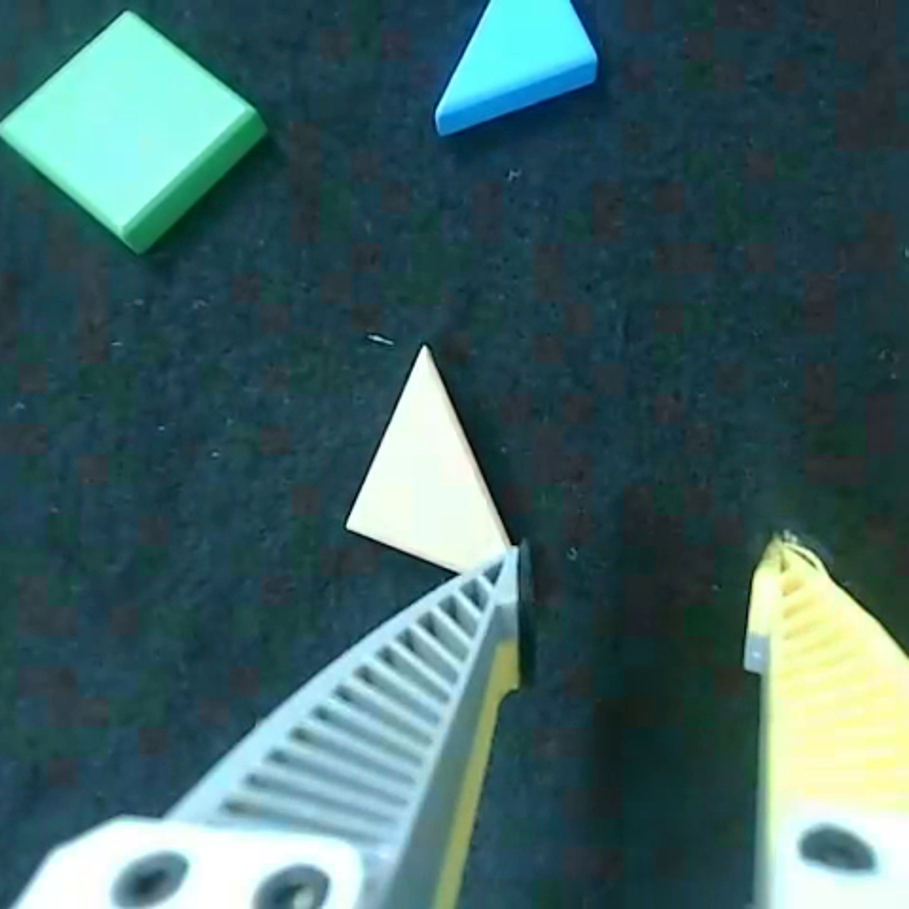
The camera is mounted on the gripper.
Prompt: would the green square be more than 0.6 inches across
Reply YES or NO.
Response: YES

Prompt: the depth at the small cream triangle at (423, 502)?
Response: 5.8 inches

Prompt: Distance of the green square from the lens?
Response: 6.3 inches

